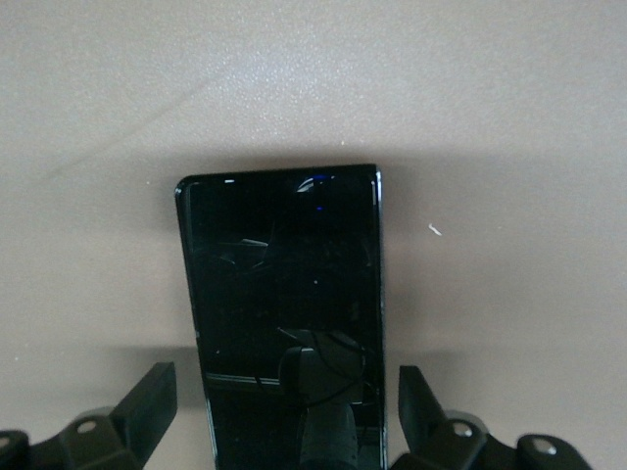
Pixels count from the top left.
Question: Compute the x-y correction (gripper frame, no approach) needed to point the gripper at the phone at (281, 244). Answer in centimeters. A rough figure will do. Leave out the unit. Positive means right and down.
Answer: [0, -6]

